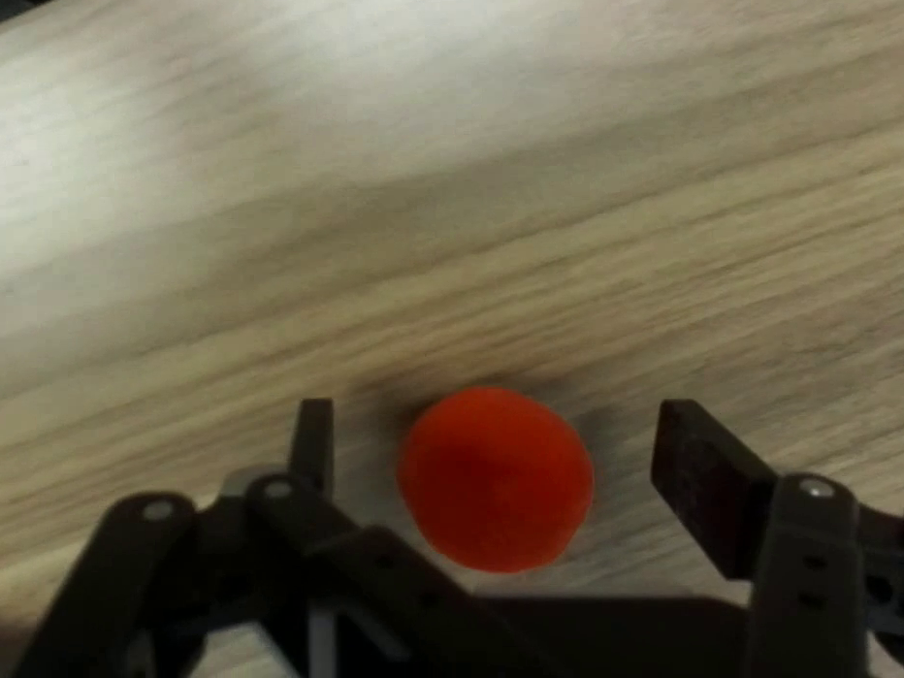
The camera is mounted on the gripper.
For a two-finger grasp, how wide is the red-orange ball located at column 497, row 479? Answer: Approx. 4.3 cm.
Depth of the table located at column 129, row 271 from the viewer? Answer: Approx. 17.9 cm.
depth from camera for the red-orange ball located at column 497, row 479 Answer: Approx. 14.8 cm.
